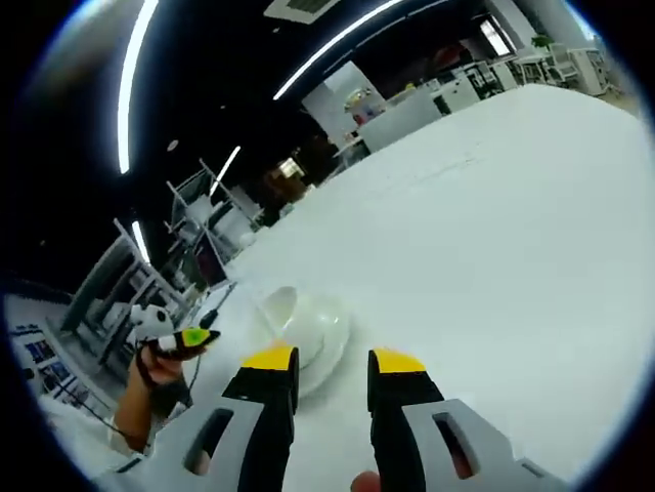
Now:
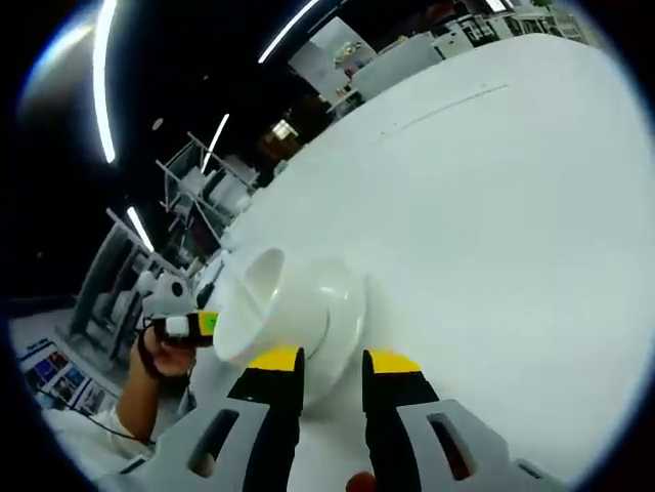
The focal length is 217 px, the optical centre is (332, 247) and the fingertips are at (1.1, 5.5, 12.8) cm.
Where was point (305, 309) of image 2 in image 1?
[303, 331]
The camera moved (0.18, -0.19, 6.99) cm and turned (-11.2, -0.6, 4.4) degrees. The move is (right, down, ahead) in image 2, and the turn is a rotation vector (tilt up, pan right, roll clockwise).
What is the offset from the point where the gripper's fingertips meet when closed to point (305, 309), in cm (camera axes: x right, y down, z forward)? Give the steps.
Match in image 1: (303, 331)
Lens distortion: too large to triangulate
Estimated depth ~ 13.8 cm
Right of the camera = (x - centre x) * depth / focal length = (305 - 332) * 13.8 / 217 = -1.7 cm
Down from the camera = (y - centre y) * depth / focal length = (309 - 247) * 13.8 / 217 = 3.9 cm
Offset = (right, down, depth) - fingertips = (-1.7, 3.9, 13.8) - (1.1, 5.5, 12.8) = (-2.8, -1.6, 1.0) cm
Between the fingers? maybe
